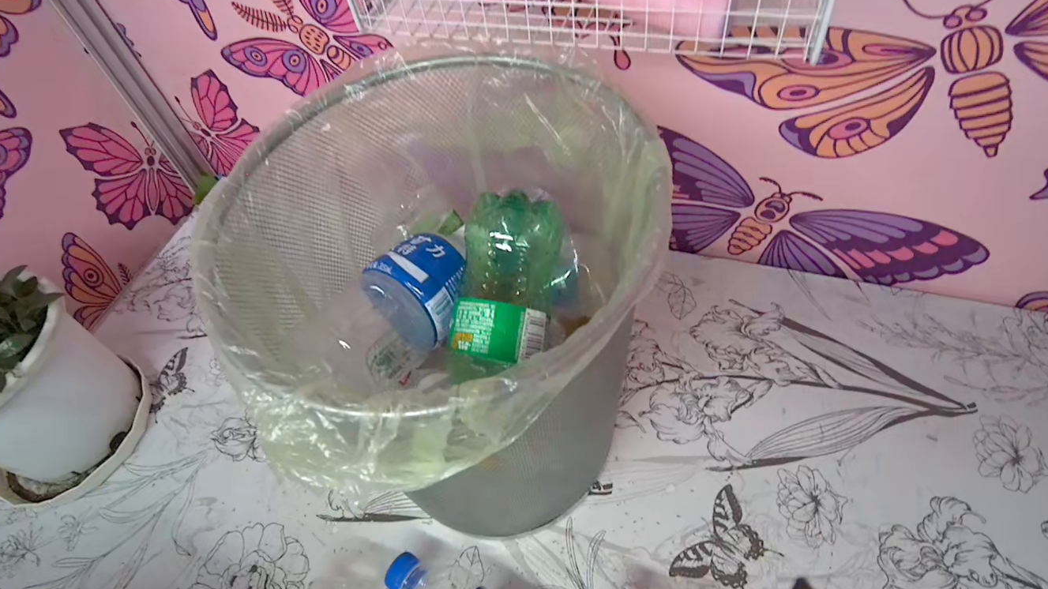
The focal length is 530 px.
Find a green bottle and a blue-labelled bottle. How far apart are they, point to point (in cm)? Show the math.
Green bottle: at (509, 258), depth ≈ 31.3 cm
Blue-labelled bottle: at (413, 282), depth ≈ 32.1 cm
Difference across the image ≈ 5.9 cm
Depth difference = 32.1 - 31.3 = 0.8 cm
Straight-line distance = √(difference across the image² + depth difference²) = √(5.9² + 0.8²) = 6.0 cm
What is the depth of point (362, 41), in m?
0.55
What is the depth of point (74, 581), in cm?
49.2
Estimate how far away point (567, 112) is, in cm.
36.1
